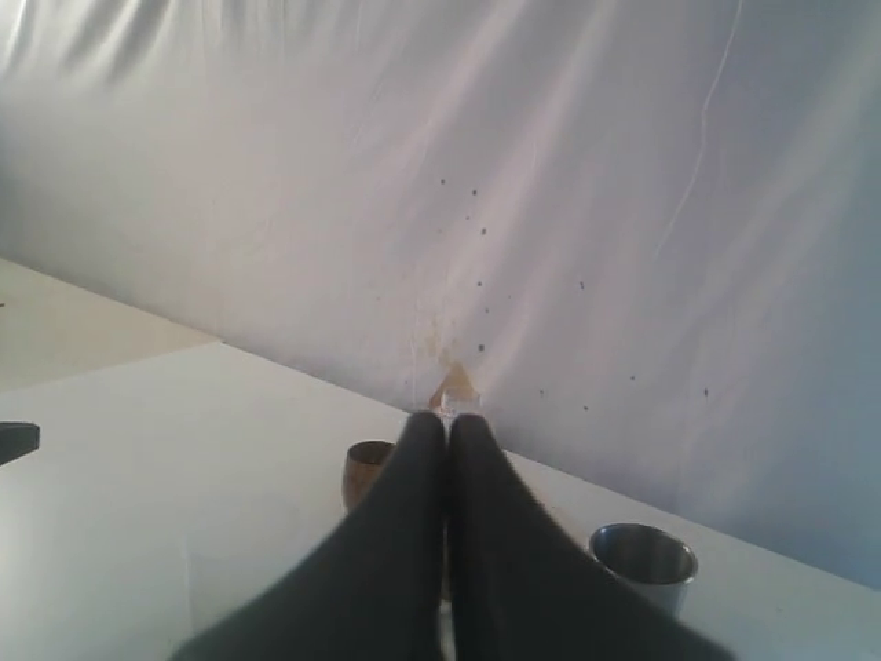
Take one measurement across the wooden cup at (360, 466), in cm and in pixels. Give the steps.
Actual span: about 8.2 cm
Opposite edges: (343, 497), (375, 441)
Span in pixels = sqrt((375 - 343)^2 + (497 - 441)^2) = 64 px
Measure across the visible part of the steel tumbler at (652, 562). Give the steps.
Actual span: about 8.9 cm
Opposite edges: (599, 527), (688, 586)
Span in pixels = sqrt((688 - 599)^2 + (586 - 527)^2) = 107 px
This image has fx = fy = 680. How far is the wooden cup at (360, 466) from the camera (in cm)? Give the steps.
Depth = focal length * actual span / span in pixels = 680 * 8.2 / 64 = 87.1 cm
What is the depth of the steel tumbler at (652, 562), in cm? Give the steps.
Depth = focal length * actual span / span in pixels = 680 * 8.9 / 107 = 56.6 cm
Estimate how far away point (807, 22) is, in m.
0.709
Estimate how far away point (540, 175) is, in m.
0.905
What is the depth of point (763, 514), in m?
0.834
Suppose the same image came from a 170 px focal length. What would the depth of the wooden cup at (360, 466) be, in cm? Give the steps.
Depth = focal length * actual span / span in pixels = 170 * 8.2 / 64 = 21.8 cm
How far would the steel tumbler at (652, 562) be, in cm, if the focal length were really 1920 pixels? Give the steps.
Depth = focal length * actual span / span in pixels = 1920 * 8.9 / 107 = 159.7 cm
